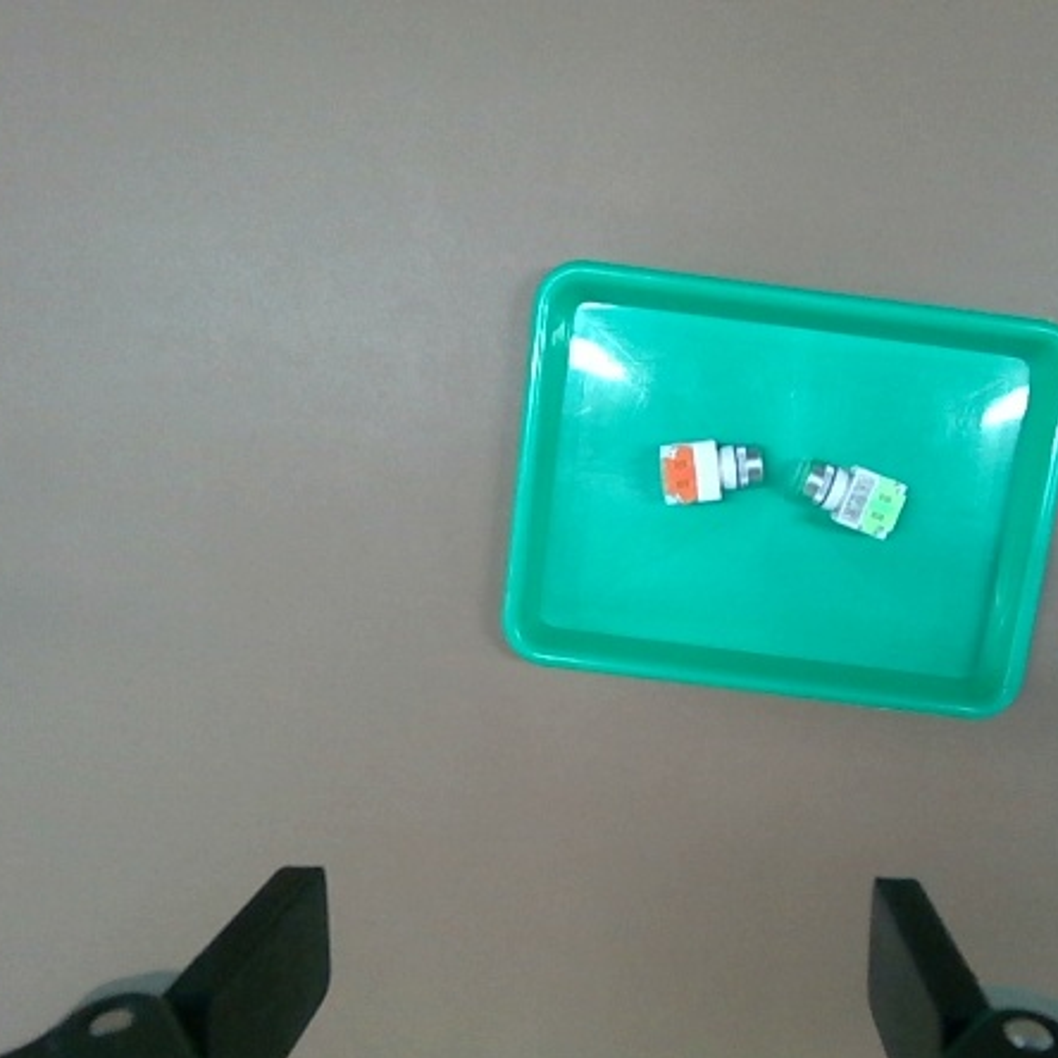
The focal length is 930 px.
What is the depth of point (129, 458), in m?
0.605
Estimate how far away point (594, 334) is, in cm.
58.8
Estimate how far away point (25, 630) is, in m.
0.625
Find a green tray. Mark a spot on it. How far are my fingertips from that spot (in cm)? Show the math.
Where the fingertips would meet: at (600, 931), depth ≈ 16.4 cm
Green tray: at (754, 594), depth ≈ 61.5 cm
Forward = object depth - fingertip depth = 61.5 - 16.4 = 45.1 cm
Right of the fingertips ≈ 7.4 cm
Down from the fingertips ≈ -5.4 cm
Distance = √(forward² + right² + down²) = √(45.1² + 7.4² + (-5.4)²) = 46.0 cm
